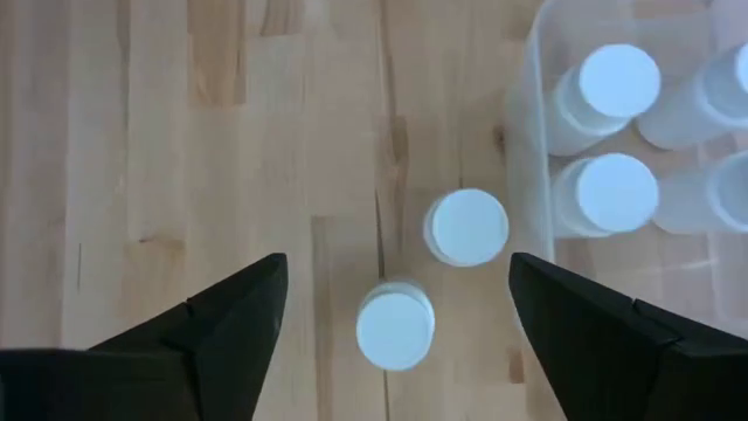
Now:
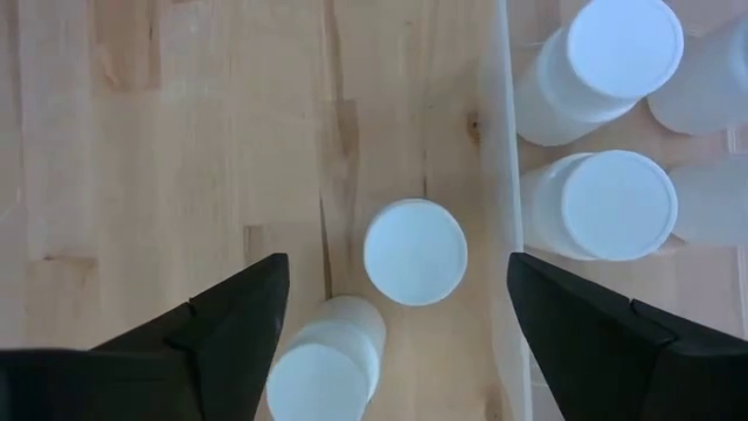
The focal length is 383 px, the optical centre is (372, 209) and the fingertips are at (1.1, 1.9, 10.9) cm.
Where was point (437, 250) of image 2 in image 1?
[487, 224]
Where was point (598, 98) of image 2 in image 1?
[601, 118]
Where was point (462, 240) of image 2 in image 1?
[504, 218]
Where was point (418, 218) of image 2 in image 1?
[474, 201]
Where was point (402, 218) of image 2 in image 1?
[462, 201]
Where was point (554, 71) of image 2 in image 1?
[569, 98]
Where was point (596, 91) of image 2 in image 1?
[599, 113]
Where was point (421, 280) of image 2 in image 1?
[475, 245]
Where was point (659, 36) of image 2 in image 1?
[644, 76]
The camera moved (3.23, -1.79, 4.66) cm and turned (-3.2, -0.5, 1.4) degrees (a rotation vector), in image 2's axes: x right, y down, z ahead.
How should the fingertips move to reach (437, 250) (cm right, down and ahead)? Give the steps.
Match in image 1: (487, 224)
Lens distortion: small
Corrected for the turn = (487, 224) rotated by (3.2, 0.5, -1.4) degrees = (491, 200)
Disparity in x = 491 − 437 = 54 px
Pixels from centre = 491 − 372 = 119 px
Depth = (focal length × move right − pixels from centre × move ahead) / disparity = (383 × 3.23 − 119 × 4.66) / 54 = (1237.09 − 554.54) / 54 = 682.55 / 54 = 12.6 cm
Right of the camera = (x − centre x) × depth / focal length = (437 − 372) × 12.6 / 383 = 2.1 cm
Down from the camera = (y − centre y) × depth / focal length = (250 − 209) × 12.6 / 383 = 1.3 cm
Offset = (right, down, depth) − fingertips = (2.1, 1.3, 12.6) − (1.1, 1.9, 10.9) = (1.0, -0.6, 1.7) cm
Between the fingers? no
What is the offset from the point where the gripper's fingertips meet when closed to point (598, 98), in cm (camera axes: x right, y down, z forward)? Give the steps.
Match in image 1: (601, 118)
Lens distortion: small, but there's too little parallax to triangulate reliably
Depth ≈ 12.6 cm
Right of the camera ≈ 7.6 cm
Down from the camera ≈ -3.7 cm
Offset = (right, down, depth) − fingertips = (7.6, -3.7, 12.6) − (1.1, 1.9, 10.9) = (6.5, -5.6, 1.7) cm
Between the fingers? no
